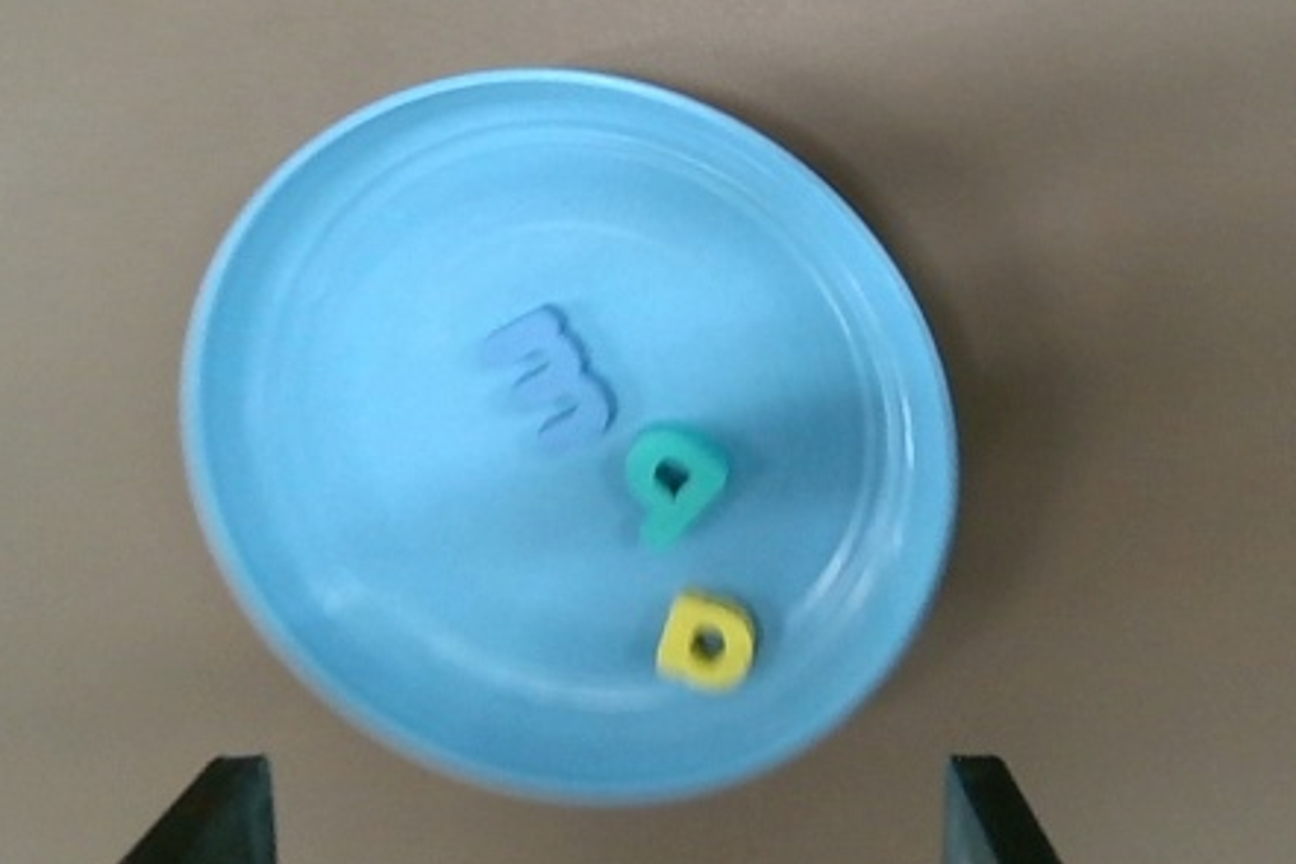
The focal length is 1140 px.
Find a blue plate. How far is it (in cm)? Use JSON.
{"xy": [515, 271], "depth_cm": 29.0}
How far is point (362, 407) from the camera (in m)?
0.306
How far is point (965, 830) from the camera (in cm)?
13.7
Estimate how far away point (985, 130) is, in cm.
27.0
